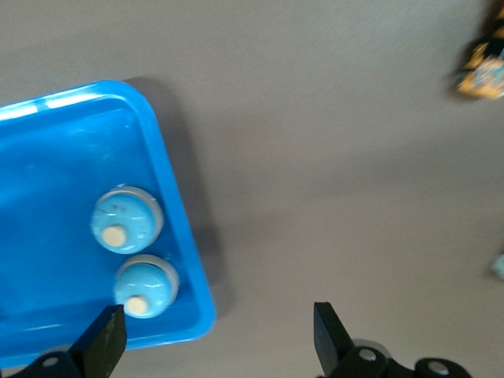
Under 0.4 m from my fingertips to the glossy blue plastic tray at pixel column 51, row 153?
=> Yes.
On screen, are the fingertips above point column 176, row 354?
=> Yes.
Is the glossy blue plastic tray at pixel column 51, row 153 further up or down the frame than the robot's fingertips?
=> Up.
